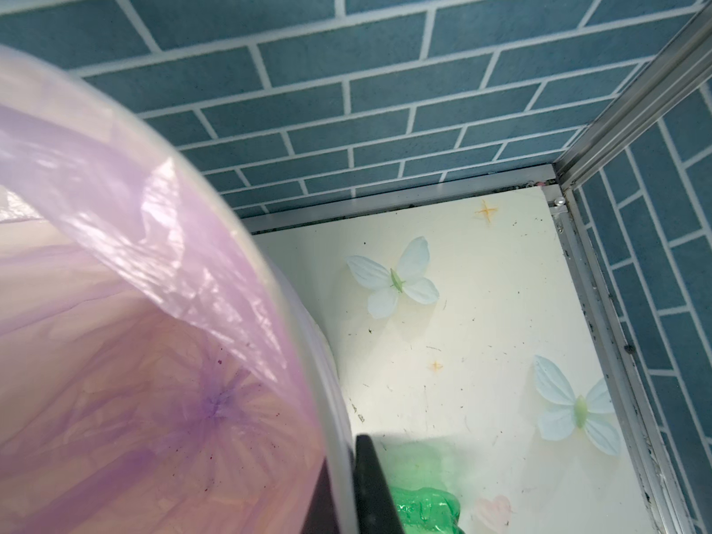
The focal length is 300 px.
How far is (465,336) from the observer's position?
1.185 feet

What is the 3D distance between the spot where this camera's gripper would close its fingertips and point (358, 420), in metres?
0.268

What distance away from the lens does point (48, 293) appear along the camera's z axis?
0.143 metres

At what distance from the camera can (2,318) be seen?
0.442 feet

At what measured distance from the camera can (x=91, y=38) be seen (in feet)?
0.631

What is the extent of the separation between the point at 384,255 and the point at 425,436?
0.667ft

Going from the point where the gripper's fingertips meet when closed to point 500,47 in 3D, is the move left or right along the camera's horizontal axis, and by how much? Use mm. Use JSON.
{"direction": "right", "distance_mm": 121}

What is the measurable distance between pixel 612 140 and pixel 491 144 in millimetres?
127

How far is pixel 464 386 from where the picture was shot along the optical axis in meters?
0.346

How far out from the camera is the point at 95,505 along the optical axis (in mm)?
146

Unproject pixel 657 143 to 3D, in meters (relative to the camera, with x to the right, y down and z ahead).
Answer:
(0.323, -0.124, 0.339)

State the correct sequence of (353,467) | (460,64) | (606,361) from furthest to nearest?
(606,361), (460,64), (353,467)

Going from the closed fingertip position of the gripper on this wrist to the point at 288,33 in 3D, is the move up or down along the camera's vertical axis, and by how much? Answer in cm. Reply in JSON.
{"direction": "up", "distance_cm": 20.4}

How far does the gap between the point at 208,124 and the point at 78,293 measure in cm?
17.7

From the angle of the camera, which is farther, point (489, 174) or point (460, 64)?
point (489, 174)

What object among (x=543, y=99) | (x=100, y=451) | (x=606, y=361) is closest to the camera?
(x=100, y=451)

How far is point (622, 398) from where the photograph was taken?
1.175 feet

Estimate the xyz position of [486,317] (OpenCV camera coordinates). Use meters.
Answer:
(0.157, 0.059, 0.367)

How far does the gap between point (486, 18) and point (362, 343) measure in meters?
0.301

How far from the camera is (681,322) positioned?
332 millimetres

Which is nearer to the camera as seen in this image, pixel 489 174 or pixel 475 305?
pixel 475 305

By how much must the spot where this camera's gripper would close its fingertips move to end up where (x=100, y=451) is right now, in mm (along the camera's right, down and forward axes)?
(-142, 44, 70)

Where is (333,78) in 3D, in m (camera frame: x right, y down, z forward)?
(-0.018, -0.143, 0.251)

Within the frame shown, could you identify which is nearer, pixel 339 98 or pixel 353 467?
pixel 353 467

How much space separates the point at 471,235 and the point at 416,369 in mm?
175

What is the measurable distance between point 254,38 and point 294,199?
21.3 cm

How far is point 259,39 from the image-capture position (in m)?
0.212
